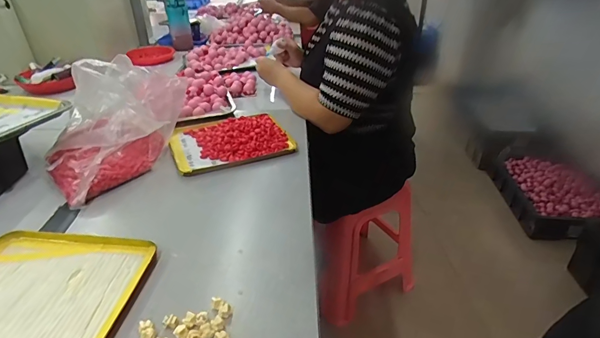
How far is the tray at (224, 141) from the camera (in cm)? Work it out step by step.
Opposite edges: (172, 155), (284, 129)
True span ≈ 25.2 cm
Span in pixels = √((284 − 172)² + (155 − 129)²) = 115 px
Focal length ≈ 380 px
Depth = focal length × true span / span in pixels = 380 × 25.2 / 115 = 83.3 cm
